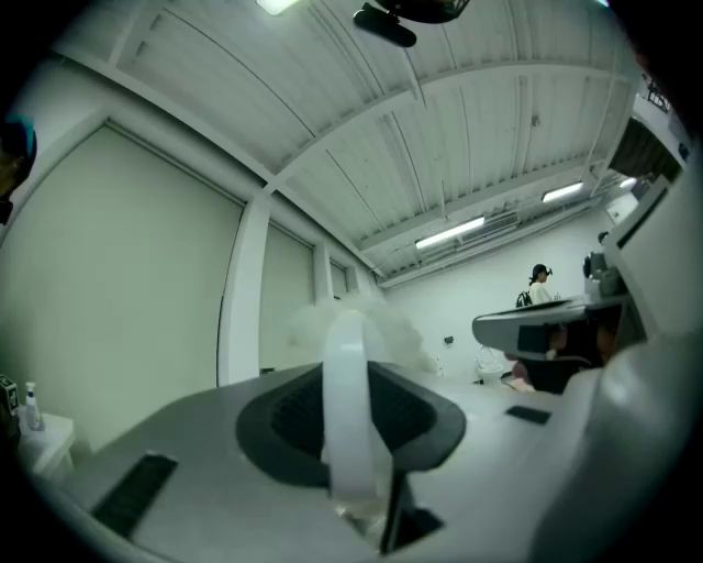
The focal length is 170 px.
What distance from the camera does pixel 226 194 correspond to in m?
1.176

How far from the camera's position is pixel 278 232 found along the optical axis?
169.2 cm

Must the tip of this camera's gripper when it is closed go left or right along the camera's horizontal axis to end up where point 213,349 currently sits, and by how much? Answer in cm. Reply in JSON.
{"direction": "left", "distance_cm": 85.2}

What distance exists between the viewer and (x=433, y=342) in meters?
3.027

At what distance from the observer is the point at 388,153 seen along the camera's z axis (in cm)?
145.0

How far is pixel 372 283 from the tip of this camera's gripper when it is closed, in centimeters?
332.8

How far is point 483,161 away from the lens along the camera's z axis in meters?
1.507

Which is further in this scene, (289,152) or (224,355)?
(289,152)

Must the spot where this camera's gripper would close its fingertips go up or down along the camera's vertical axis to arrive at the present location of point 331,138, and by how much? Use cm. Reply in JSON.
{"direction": "up", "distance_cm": 121.4}

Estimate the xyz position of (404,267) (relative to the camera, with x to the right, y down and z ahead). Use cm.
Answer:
(130.7, -30.1, 388.2)

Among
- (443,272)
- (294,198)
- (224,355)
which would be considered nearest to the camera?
(224,355)

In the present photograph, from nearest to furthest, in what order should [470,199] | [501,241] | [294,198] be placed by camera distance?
[294,198], [470,199], [501,241]

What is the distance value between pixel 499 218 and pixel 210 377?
13.908ft

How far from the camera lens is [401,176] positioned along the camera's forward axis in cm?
172.6

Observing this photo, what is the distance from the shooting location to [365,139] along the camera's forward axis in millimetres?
1294

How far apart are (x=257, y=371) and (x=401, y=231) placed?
2.419 meters

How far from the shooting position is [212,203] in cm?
105.9

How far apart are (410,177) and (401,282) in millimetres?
2237

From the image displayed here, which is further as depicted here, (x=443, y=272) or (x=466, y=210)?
(x=443, y=272)

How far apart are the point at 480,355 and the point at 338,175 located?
348.5 cm

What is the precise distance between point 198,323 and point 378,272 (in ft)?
10.103

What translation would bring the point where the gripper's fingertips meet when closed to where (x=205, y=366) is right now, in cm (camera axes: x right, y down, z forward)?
(-85.6, 45.6, 61.8)

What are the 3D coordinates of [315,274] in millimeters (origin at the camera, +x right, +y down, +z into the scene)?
(-417, -71, 1979)

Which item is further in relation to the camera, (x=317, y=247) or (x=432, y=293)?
(x=432, y=293)

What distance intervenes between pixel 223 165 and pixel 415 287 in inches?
148.00

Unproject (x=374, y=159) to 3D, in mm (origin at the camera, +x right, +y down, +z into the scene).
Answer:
(247, -1259, 1511)

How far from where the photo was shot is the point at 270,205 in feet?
4.853
